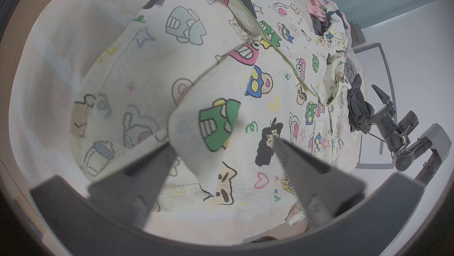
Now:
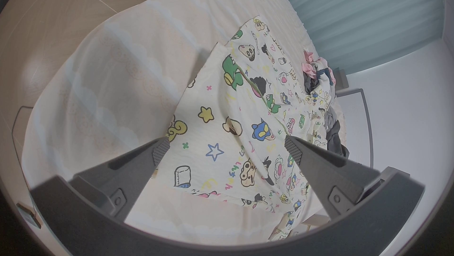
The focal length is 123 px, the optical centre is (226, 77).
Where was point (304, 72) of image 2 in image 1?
[310, 13]
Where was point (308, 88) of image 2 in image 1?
[318, 30]
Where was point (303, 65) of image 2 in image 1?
[308, 7]
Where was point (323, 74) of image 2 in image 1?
[334, 15]
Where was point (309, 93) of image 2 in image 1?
[320, 34]
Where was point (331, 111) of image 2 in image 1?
[350, 63]
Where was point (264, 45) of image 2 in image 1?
out of view
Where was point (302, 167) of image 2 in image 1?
on the gripper
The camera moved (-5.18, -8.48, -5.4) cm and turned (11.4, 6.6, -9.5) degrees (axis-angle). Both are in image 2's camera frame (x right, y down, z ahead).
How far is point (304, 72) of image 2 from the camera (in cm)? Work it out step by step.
Same point in image 1: (310, 13)
Lens distortion: too large to triangulate
Depth ≈ 52.0 cm
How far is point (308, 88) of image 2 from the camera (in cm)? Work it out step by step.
Same point in image 1: (318, 30)
Lens distortion: too large to triangulate
Depth ≈ 47.8 cm
